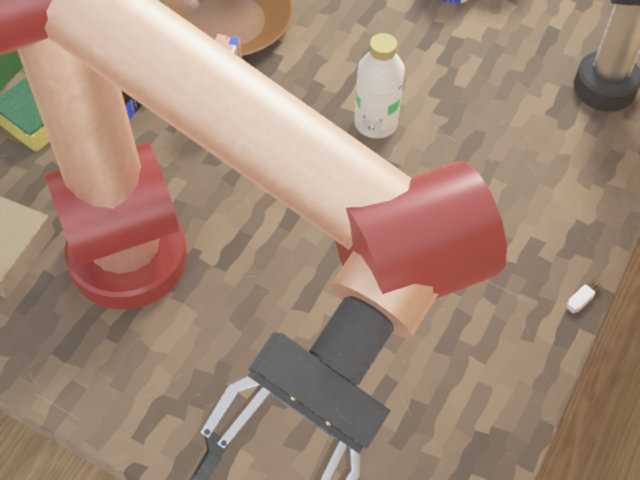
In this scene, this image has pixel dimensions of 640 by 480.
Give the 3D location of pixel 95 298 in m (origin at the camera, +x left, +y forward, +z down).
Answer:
(0.241, 1.021, 0.063)

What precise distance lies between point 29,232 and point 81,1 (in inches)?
15.06

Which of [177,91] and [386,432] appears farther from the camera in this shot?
[386,432]

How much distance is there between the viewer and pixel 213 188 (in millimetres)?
1124

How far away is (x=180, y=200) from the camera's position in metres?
1.11

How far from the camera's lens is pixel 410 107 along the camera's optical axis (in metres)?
1.20

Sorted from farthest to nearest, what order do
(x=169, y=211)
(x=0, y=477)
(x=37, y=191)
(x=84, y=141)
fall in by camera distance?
(x=0, y=477), (x=37, y=191), (x=169, y=211), (x=84, y=141)

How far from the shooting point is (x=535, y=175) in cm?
114.0

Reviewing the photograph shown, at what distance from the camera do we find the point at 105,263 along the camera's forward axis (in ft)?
3.30

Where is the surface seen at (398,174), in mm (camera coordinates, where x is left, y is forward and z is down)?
(-62, 751, -52)

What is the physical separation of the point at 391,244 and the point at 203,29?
25.62 inches

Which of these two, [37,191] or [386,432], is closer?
[386,432]

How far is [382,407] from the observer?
2.410 ft

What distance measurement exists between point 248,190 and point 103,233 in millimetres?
235

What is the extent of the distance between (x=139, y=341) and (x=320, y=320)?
0.639 ft

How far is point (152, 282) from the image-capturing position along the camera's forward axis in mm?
1012

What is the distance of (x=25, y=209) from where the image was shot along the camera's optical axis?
106.3cm

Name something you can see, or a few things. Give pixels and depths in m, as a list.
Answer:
- bottle [379, 88]: 1.094 m
